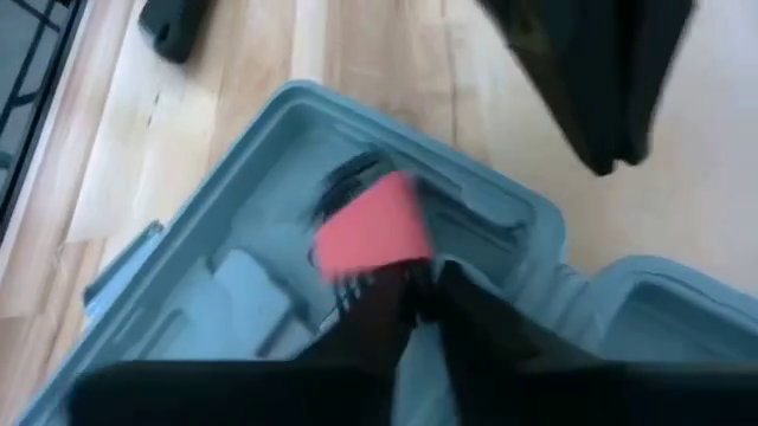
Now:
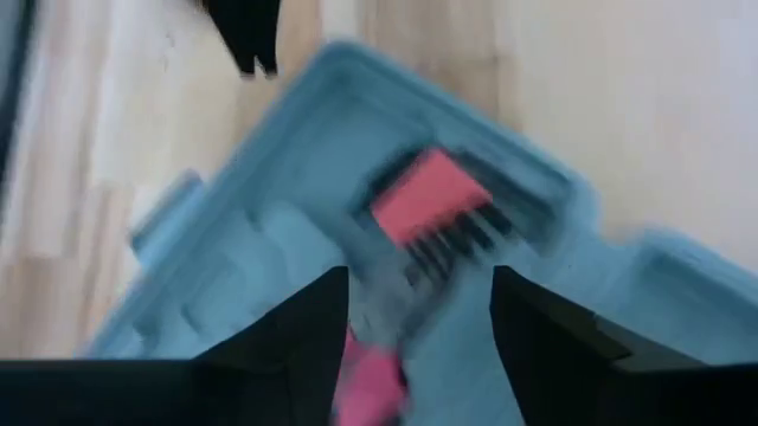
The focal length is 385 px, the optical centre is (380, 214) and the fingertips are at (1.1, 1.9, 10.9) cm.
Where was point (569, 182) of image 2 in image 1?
[531, 206]
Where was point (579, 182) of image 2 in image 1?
[544, 206]
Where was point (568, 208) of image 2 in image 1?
[531, 233]
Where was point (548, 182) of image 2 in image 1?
[509, 208]
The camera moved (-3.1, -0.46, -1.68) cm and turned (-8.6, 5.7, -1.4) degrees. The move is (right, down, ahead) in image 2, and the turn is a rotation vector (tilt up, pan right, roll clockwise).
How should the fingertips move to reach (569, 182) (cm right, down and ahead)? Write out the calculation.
Match in image 1: (531, 206)
Lens distortion: small
With the camera's turn undone = (531, 206) rotated by (8.6, -5.7, 1.4) degrees = (491, 152)
Disparity in x = 491 − 569 = -78 px
Pixels from centre = 491 − 380 = 111 px
Depth = (focal length × move right − pixels from centre × move ahead) ÷ disparity = (385 × (-3.1) − 111 × (-1.68)) ÷ (-78) = (-1193.5 − (-186.48)) ÷ (-78) = -1007.02 ÷ (-78) = 12.9 cm
Right of the camera = (x − centre x) × depth ÷ focal length = (569 − 380) × 12.9 ÷ 385 = 6.3 cm
Down from the camera = (y − centre y) × depth ÷ focal length = (182 − 214) × 12.9 ÷ 385 = -1.1 cm
Offset = (right, down, depth) − fingertips = (6.3, -1.1, 12.9) − (1.1, 1.9, 10.9) = (5.2, -3.0, 2.0) cm
Between the fingers? no
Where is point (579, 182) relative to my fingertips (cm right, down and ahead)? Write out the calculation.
Match in image 1: (544, 206)
Lens distortion: small
With the camera's turn undone = (544, 206) rotated by (8.6, -5.7, 1.4) degrees = (503, 152)
Disparity in x = 503 − 579 = -76 px
Pixels from centre = 503 − 380 = 123 px
Depth = (focal length × move right − pixels from centre × move ahead) ÷ disparity = (385 × (-3.1) − 123 × (-1.68)) ÷ (-76) = (-1193.5 − (-206.64)) ÷ (-76) = -986.86 ÷ (-76) = 13.0 cm
Right of the camera = (x − centre x) × depth ÷ focal length = (579 − 380) × 13.0 ÷ 385 = 6.7 cm
Down from the camera = (y − centre y) × depth ÷ focal length = (182 − 214) × 13.0 ÷ 385 = -1.1 cm
Offset = (right, down, depth) − fingertips = (6.7, -1.1, 13.0) − (1.1, 1.9, 10.9) = (5.6, -3.0, 2.1) cm
Between the fingers? no
